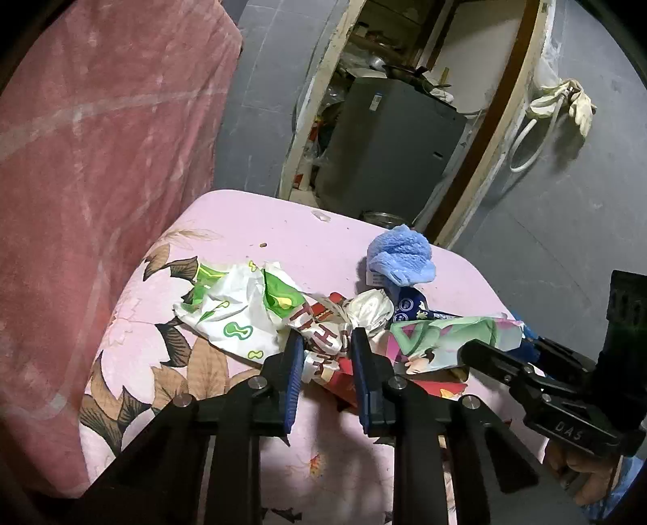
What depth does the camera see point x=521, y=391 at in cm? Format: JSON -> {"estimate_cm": 9.9}
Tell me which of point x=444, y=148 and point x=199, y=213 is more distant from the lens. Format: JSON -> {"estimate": "point x=444, y=148"}
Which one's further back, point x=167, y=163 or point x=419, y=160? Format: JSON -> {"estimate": "point x=419, y=160"}
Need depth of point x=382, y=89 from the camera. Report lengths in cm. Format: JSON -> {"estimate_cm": 90.0}
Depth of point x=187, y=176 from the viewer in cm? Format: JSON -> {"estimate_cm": 31.1}
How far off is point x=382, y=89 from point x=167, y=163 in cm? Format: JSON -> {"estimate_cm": 109.0}
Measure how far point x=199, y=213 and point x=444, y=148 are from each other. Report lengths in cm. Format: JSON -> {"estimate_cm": 129.0}
